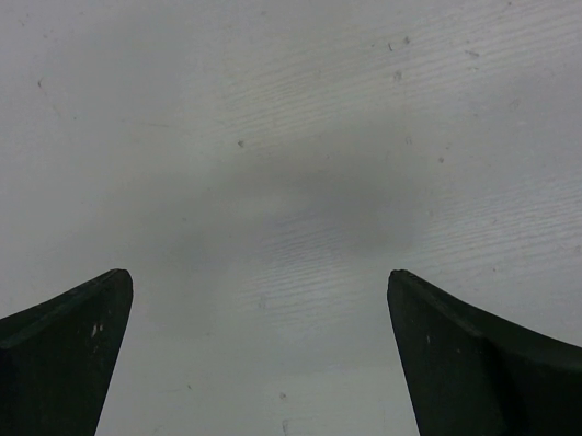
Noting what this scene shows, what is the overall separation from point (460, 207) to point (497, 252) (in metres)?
0.03

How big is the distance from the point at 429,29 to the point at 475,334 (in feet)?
0.52

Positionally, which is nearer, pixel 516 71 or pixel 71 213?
pixel 516 71

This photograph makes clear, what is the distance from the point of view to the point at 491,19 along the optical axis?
0.20 m

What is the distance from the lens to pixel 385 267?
0.23m

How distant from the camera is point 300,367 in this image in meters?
0.25

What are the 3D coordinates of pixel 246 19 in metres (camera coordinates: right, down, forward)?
(-0.022, -0.098, 0.213)

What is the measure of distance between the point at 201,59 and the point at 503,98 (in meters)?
0.15

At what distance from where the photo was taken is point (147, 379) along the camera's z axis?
27.6 cm

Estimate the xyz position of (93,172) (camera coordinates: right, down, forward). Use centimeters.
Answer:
(-11.6, -2.7, 24.8)

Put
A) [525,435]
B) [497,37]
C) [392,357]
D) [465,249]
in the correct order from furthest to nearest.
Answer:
[392,357] > [465,249] > [497,37] > [525,435]

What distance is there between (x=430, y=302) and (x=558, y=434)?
0.05 metres

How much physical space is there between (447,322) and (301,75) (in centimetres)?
15.2

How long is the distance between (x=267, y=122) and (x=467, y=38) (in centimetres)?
10.0

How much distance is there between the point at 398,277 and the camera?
14.2 centimetres

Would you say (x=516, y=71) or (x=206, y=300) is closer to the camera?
(x=516, y=71)

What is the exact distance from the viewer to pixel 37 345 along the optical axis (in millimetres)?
89

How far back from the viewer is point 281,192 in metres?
0.23

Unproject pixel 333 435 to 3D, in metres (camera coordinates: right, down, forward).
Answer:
(0.026, 0.134, 0.259)

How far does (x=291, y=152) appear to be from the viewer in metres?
0.23

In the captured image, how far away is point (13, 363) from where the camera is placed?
0.265 feet

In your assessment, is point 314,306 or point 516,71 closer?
point 516,71

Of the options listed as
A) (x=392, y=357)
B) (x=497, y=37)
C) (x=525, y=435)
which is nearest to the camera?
(x=525, y=435)
